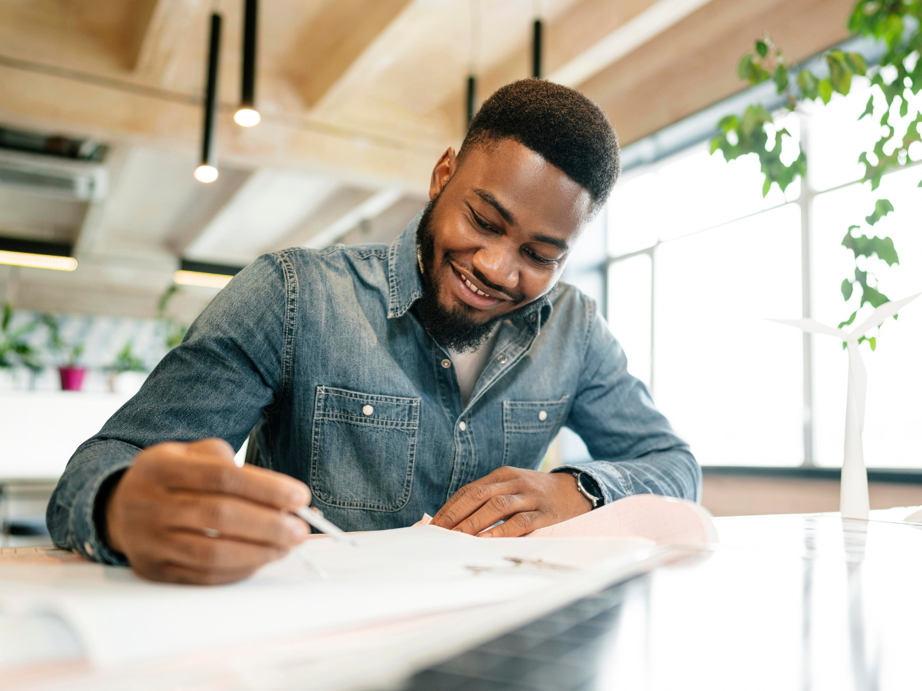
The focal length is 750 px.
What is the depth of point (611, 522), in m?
0.696
